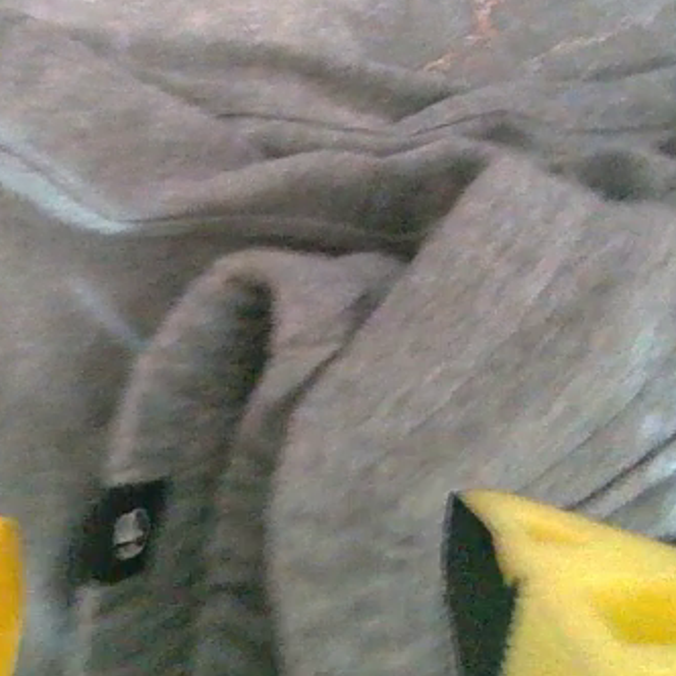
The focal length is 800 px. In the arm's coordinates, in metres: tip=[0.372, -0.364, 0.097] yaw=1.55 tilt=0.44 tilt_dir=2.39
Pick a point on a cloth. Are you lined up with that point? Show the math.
Cloth: pixel (318, 296)
Spot straight below the gripper: (136, 381)
Error right in the image ~ 0.027 m
Error up in the image ~ 0.020 m
Image right, in the arm's axes = (cos(yaw), sin(yaw)) = (cos(1.55), sin(1.55)) = (0.021, 1.000)
Image up, in the arm's axes = (-sin(yaw), cos(yaw)) = (-1.000, 0.021)
Move = error right * image right + error up * image up = 0.027 * (0.021, 1.000) + 0.020 * (-1.000, 0.021) = (-0.019, 0.027) m
New position = tip + move = (0.372, -0.364) + (-0.019, 0.027) = (0.353, -0.337) m
Length of the move = sqrt((-0.019)**2 + 0.027**2) = 0.033 m
Lined up (within 0.02 m)? 0.033 >= 0.02, so no
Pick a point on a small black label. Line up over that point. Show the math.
Small black label: pixel (123, 522)
Spot straight below the gripper: (136, 381)
Error right in the image ~ -0.007 m
Error up in the image ~ -0.016 m
Image right, in the arm's axes = (cos(yaw), sin(yaw)) = (cos(1.55), sin(1.55)) = (0.021, 1.000)
Image up, in the arm's axes = (-sin(yaw), cos(yaw)) = (-1.000, 0.021)
Move = error right * image right + error up * image up = -0.007 * (0.021, 1.000) + (-0.016) * (-1.000, 0.021) = (0.016, -0.007) m
New position = tip + move = (0.372, -0.364) + (0.016, -0.007) = (0.388, -0.371) m
Length of the move = sqrt(0.016**2 + (-0.007)**2) = 0.017 m
Lined up before moving (within 0.02 m)? 0.017 < 0.02, so yes
